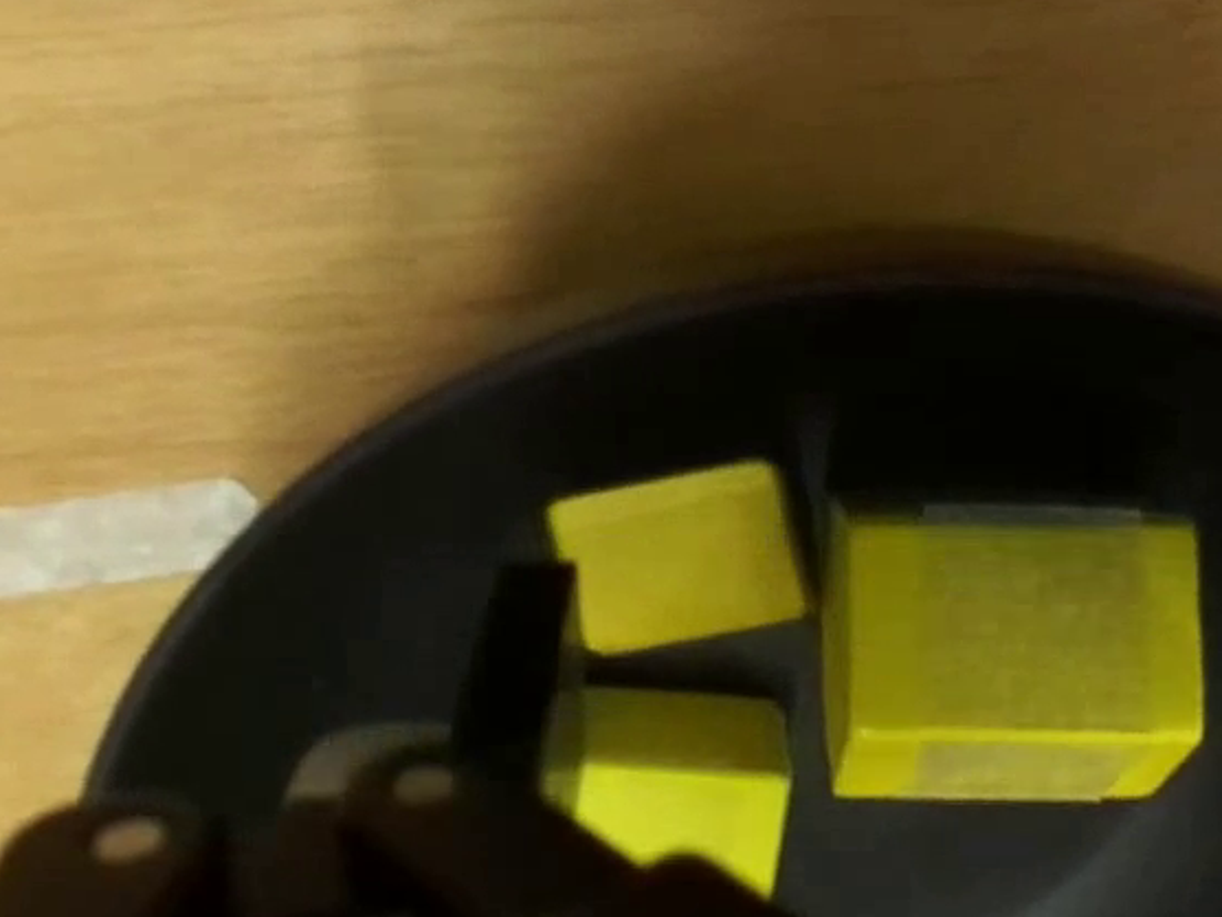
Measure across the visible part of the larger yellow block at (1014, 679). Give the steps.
Actual span: about 3.4 cm
Opposite edges: (1014, 511), (1014, 801)
Span in pixels = 801 - 511 = 290 px
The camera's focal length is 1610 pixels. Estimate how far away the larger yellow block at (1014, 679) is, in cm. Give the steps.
Depth = focal length * actual span / span in pixels = 1610 * 3.4 / 290 = 18.9 cm
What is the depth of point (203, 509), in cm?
21.3
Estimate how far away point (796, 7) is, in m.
0.186
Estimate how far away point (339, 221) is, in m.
0.196
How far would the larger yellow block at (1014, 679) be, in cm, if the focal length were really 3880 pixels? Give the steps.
Depth = focal length * actual span / span in pixels = 3880 * 3.4 / 290 = 45.5 cm
